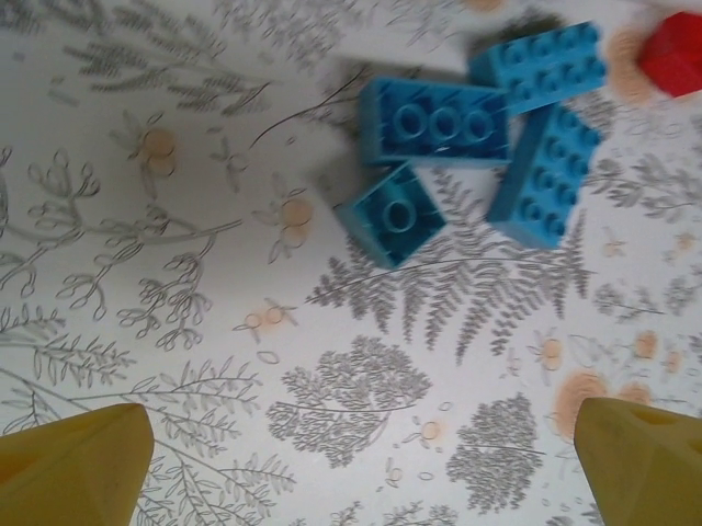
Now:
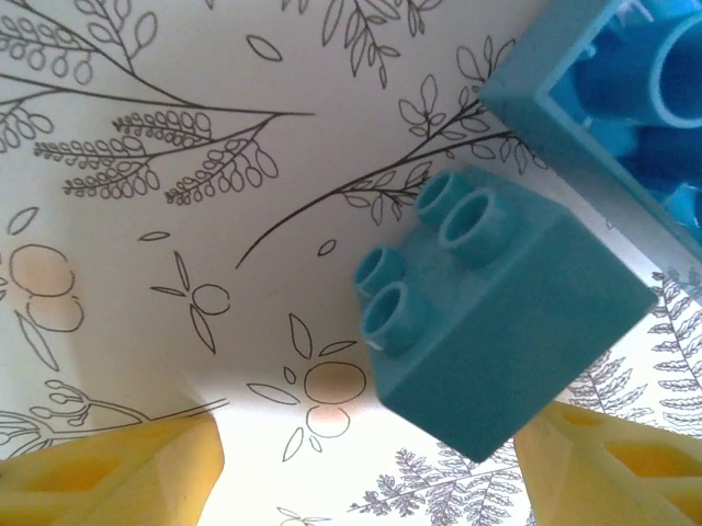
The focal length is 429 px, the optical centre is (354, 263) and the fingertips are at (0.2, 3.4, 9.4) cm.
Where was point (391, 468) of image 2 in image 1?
[327, 270]
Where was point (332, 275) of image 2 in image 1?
[294, 154]
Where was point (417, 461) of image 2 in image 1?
[340, 266]
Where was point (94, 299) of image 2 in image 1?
[183, 159]
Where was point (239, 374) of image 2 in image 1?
[248, 205]
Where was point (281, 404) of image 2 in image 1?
[268, 225]
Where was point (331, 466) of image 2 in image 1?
[295, 268]
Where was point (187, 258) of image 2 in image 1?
[228, 141]
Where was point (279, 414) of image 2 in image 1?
[267, 231]
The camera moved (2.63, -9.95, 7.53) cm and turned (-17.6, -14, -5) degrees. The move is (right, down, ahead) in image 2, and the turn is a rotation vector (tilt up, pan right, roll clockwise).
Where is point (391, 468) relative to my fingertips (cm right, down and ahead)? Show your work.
In image 1: (327, 270)
Lens distortion: small
Without the rotation = (327, 270) rotated by (17.6, 14, 5) degrees = (440, 135)
Shift in y = 135 - 468 = -333 px
Pixels from centre = 135 - 263 = -128 px
Depth = (focal length * move down - pixels from centre * move ahead) / shift = (429 * (-9.95) - (-128) * 7.53) / (-333) = (-4268.55 - (-963.84)) / (-333) = -3304.71 / (-333) = 9.9 cm
Right of the camera = (x - centre x) * depth / focal length = (391 - 354) * 9.9 / 429 = 0.9 cm
Down from the camera = (y - centre y) * depth / focal length = (468 - 263) * 9.9 / 429 = 4.7 cm
Offset = (right, down, depth) - fingertips = (0.9, 4.7, 9.9) - (0.2, 3.4, 9.4) = (0.7, 1.3, 0.5) cm
Would closing now pinch that exact spot? maybe
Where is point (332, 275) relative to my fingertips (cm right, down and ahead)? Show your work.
In image 1: (294, 154)
Lens distortion: small
Without the rotation = (294, 154) rotated by (17.6, 14, 5) degrees = (417, -5)
Shift in y = -5 - 275 = -280 px
Pixels from centre = -5 - 263 = -268 px
Depth = (focal length * move down - pixels from centre * move ahead) / shift = (429 * (-9.95) - (-268) * 7.53) / (-280) = (-4268.55 - (-2018.04)) / (-280) = -2250.51 / (-280) = 8.0 cm
Right of the camera = (x - centre x) * depth / focal length = (332 - 354) * 8.0 / 429 = -0.4 cm
Down from the camera = (y - centre y) * depth / focal length = (275 - 263) * 8.0 / 429 = 0.2 cm
Offset = (right, down, depth) - fingertips = (-0.4, 0.2, 8.0) - (0.2, 3.4, 9.4) = (-0.6, -3.2, -1.4) cm
Would closing now pinch that exact spot? no
